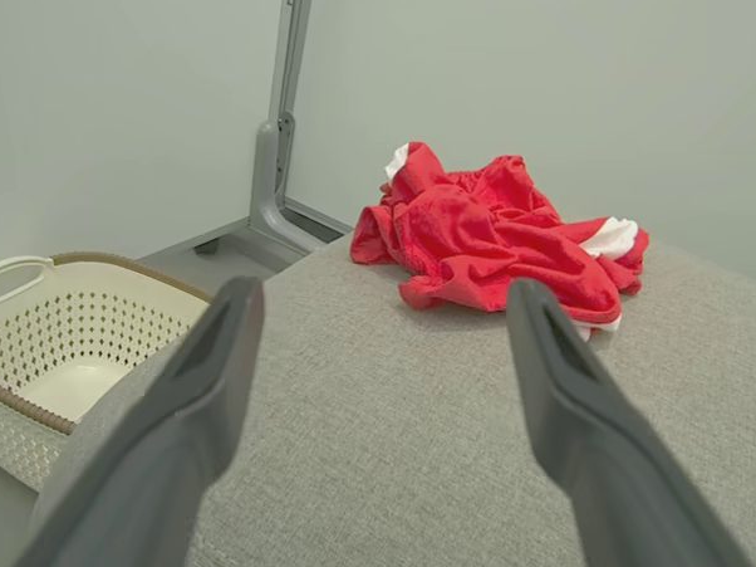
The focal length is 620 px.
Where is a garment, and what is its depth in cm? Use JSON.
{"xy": [496, 243], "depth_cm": 39.6}
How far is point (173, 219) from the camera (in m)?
0.90
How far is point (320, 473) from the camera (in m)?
0.27
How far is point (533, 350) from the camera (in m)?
0.09
